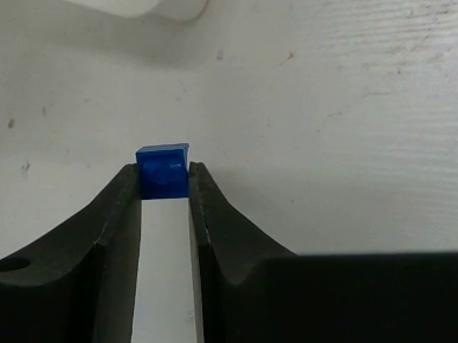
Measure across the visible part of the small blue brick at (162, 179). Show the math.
True span ≈ 1.7 cm
Edges: (162, 144), (162, 199)
Apparent span = 199 - 144 = 55 px
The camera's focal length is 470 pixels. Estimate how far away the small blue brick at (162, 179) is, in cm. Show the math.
Depth = focal length × true span / apparent span = 470 × 1.7 / 55 = 14.5 cm
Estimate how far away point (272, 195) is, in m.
0.208
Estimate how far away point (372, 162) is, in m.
0.191
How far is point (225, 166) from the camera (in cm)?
21.6
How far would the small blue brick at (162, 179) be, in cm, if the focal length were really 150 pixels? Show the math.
Depth = focal length × true span / apparent span = 150 × 1.7 / 55 = 4.6 cm
